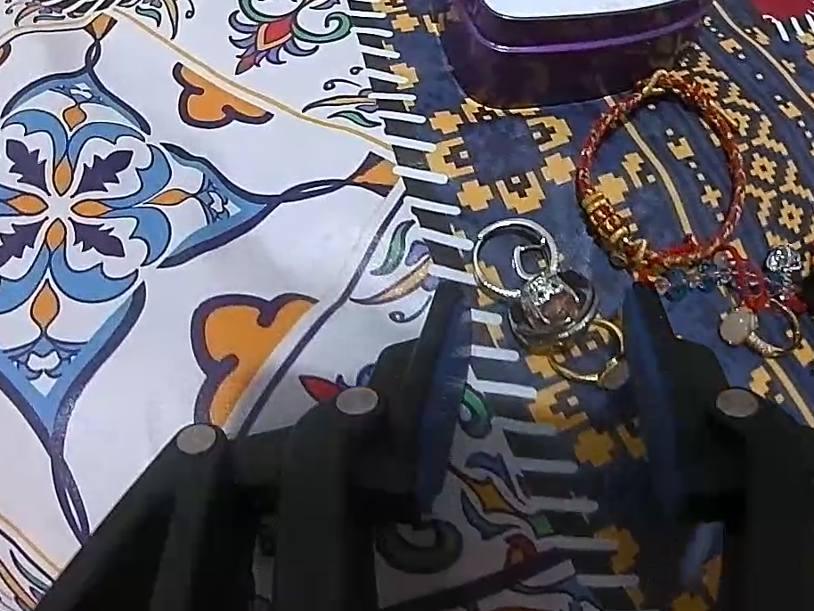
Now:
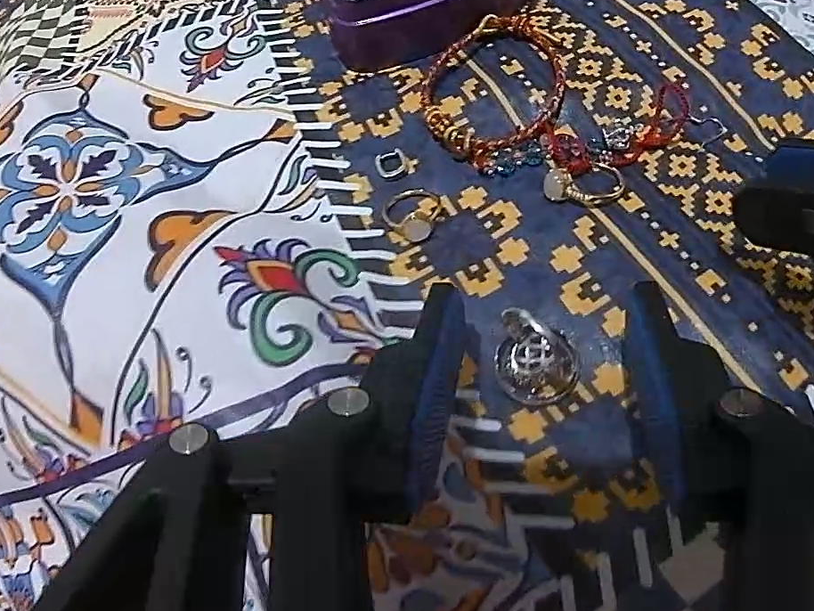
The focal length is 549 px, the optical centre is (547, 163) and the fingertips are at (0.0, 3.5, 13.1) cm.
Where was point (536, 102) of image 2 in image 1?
[709, 205]
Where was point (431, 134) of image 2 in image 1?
[588, 227]
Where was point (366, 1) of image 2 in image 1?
[526, 22]
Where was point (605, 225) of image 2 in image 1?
[780, 380]
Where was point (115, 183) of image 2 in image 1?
[130, 210]
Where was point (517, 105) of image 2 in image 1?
[689, 205]
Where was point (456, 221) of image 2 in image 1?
[615, 353]
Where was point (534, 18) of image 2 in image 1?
[701, 81]
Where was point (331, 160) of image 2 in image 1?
[448, 235]
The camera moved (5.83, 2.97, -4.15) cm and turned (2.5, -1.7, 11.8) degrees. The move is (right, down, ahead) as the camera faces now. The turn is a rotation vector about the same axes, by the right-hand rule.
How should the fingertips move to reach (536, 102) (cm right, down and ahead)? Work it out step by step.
In image 1: (709, 205)
Lens distortion: small
Corrected for the turn = (709, 205) rotated by (-2.5, 1.7, -11.8) degrees = (735, 193)
Shift in x = 735 - 536 = 199 px
Pixels from centre = 735 - 547 = 188 px
Depth = (focal length * move right - pixels from centre * move ahead) / shift = (549 * 5.83 - 188 * (-4.15)) / 199 = (3200.67 - (-780.2)) / 199 = 3980.87 / 199 = 20.0 cm
Right of the camera = (x - centre x) * depth / focal length = (536 - 547) * 20.0 / 549 = -0.4 cm
Down from the camera = (y - centre y) * depth / focal length = (102 - 163) * 20.0 / 549 = -2.2 cm
From the fingertips = (right, down, depth) - fingertips = (-0.4, -2.2, 20.0) - (0.0, 3.5, 13.1) = (-0.4, -5.7, 6.9) cm
Between the fingers? no
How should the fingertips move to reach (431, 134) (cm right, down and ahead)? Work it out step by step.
In image 1: (588, 227)
Lens distortion: small
Corrected for the turn = (588, 227) rotated by (-2.5, 1.7, -11.8) degrees = (619, 240)
Shift in x = 619 - 431 = 188 px
Pixels from centre = 619 - 547 = 72 px
Depth = (focal length * move right - pixels from centre * move ahead) / shift = (549 * 5.83 - 72 * (-4.15)) / 188 = (3200.67 - (-298.8)) / 188 = 3499.47 / 188 = 18.6 cm
Right of the camera = (x - centre x) * depth / focal length = (431 - 547) * 18.6 / 549 = -3.9 cm
Down from the camera = (y - centre y) * depth / focal length = (134 - 163) * 18.6 / 549 = -1.0 cm
From the fingertips = (right, down, depth) - fingertips = (-3.9, -1.0, 18.6) - (0.0, 3.5, 13.1) = (-3.9, -4.5, 5.5) cm
Between the fingers? no
